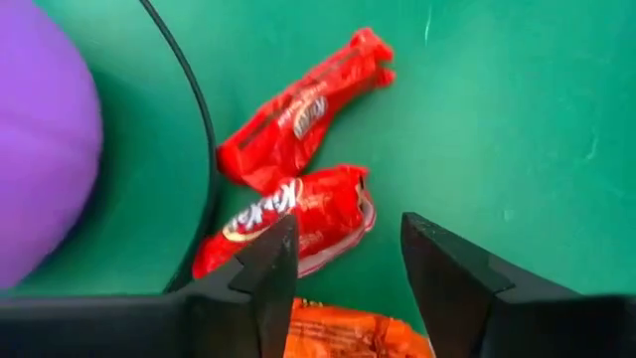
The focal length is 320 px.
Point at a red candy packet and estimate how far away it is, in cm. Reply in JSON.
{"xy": [265, 153], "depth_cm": 13.1}
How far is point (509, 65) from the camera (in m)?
0.137
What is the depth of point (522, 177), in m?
0.129
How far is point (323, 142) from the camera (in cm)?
14.4
